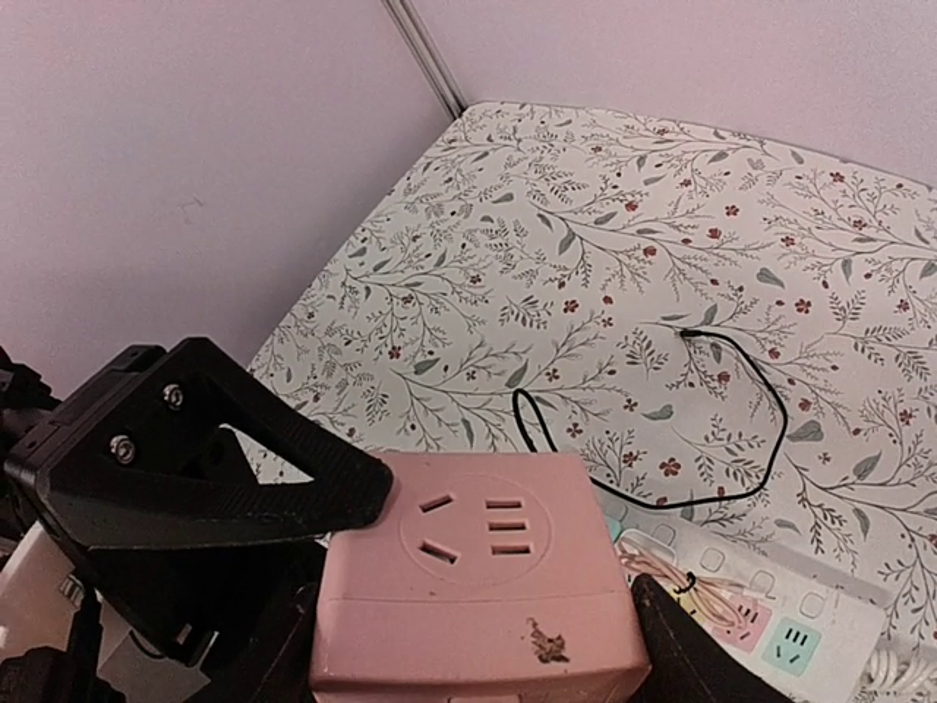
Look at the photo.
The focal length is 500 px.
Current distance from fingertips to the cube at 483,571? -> Straight-line range from the fingertips to the cube at 483,571: 15 millimetres.
